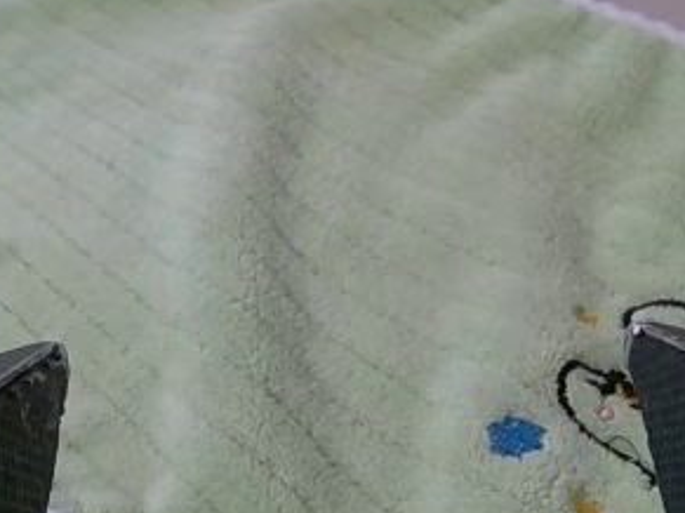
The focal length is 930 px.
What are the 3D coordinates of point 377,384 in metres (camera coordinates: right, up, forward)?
(0.007, -0.025, 0.181)

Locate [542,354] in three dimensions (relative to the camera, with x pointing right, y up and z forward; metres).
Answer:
(0.038, -0.019, 0.182)

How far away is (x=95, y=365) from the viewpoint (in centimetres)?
19.5

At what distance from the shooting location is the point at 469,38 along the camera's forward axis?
0.255 meters

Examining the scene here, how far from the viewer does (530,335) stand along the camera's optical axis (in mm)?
186

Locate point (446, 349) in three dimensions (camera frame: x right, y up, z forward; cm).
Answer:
(2.0, -1.9, 18.6)

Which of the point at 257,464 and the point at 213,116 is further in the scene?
the point at 213,116

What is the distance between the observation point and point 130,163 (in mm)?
238

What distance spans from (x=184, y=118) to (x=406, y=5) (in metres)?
0.072

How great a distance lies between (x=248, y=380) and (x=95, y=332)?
4.1 cm

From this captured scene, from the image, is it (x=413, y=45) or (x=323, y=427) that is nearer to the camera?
(x=323, y=427)

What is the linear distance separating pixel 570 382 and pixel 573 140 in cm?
6.9

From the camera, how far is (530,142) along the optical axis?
0.224 meters

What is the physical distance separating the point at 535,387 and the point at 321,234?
0.061 meters

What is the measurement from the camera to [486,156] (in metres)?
0.223

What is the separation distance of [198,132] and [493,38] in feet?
0.268

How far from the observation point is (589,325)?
0.612ft

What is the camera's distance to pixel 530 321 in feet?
0.618

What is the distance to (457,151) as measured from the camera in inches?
8.88

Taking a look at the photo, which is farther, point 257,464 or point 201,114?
point 201,114

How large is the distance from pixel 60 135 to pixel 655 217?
0.506 feet
